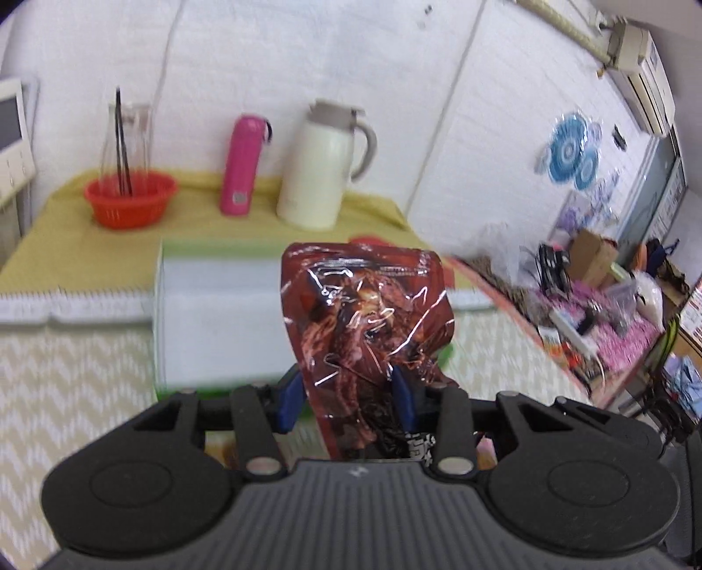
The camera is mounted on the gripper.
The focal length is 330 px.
How far is point (476, 110) from where the picture was taken (centimeters)? Round it. -> 78 centimetres
Distance of point (161, 343) from camera < 10 centimetres? Answer yes or no. -> No
Which one is closer up, point (565, 83) or point (190, 43)? -> Point (190, 43)
